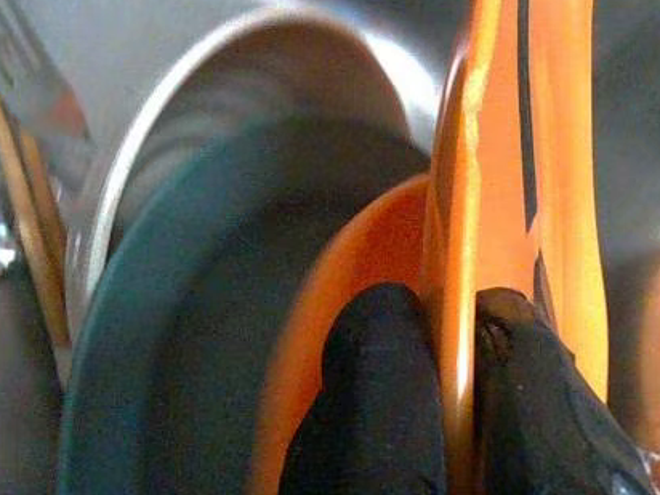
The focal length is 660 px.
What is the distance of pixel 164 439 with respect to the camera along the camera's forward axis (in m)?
0.160

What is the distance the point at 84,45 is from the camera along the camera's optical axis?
24.3 centimetres

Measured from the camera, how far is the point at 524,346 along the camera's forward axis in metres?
0.073

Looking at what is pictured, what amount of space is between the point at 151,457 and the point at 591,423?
0.119 metres

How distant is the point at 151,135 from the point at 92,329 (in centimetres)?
5.6

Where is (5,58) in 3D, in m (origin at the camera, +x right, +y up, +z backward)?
(-0.106, 0.062, -0.223)

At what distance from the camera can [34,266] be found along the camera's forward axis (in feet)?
0.644

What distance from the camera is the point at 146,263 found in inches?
6.19

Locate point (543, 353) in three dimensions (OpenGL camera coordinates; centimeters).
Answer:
(2.5, -1.2, -7.2)

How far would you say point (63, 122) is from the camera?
223 mm

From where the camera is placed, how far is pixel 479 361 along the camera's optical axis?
7.5 centimetres

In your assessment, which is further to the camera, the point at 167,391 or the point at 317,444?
the point at 167,391

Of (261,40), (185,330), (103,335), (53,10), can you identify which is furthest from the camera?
(53,10)

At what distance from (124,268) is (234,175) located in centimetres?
4.5

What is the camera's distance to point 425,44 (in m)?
0.343

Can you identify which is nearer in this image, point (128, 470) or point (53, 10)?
point (128, 470)

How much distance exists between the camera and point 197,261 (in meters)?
0.174

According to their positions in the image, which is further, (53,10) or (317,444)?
(53,10)

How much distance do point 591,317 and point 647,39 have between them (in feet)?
0.545

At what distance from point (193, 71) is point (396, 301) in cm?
12.7

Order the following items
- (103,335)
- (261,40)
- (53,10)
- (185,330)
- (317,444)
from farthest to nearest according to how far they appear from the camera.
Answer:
(53,10) > (261,40) > (185,330) > (103,335) > (317,444)

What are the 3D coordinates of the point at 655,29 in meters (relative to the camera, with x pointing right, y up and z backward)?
(0.156, 0.104, -0.298)
